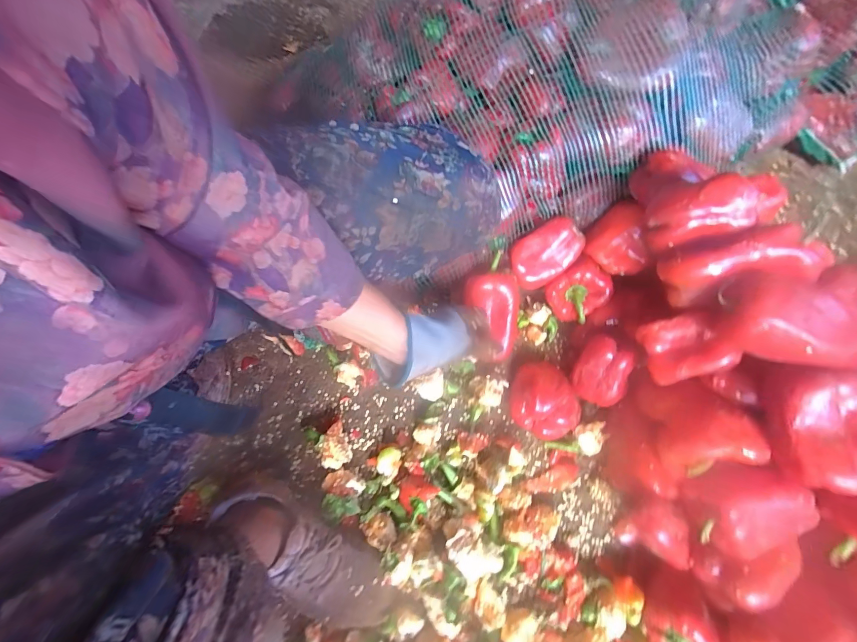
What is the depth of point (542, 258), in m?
0.469
